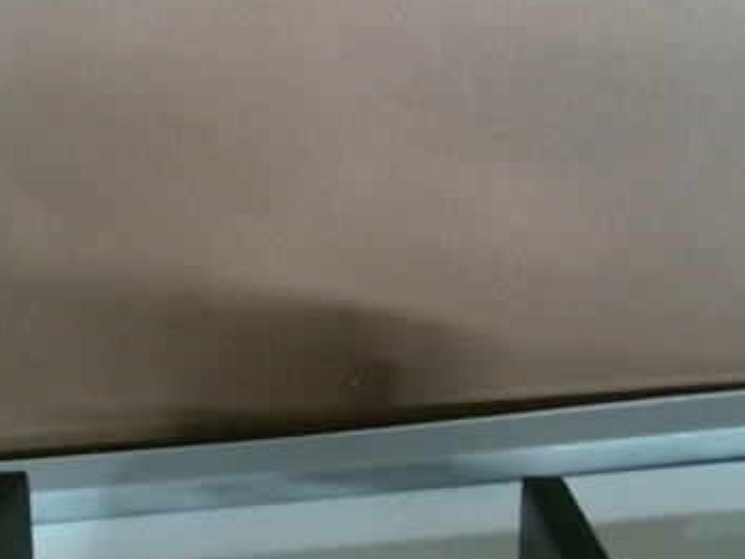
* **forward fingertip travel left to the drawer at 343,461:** 0.4 inches.
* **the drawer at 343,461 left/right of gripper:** Right.
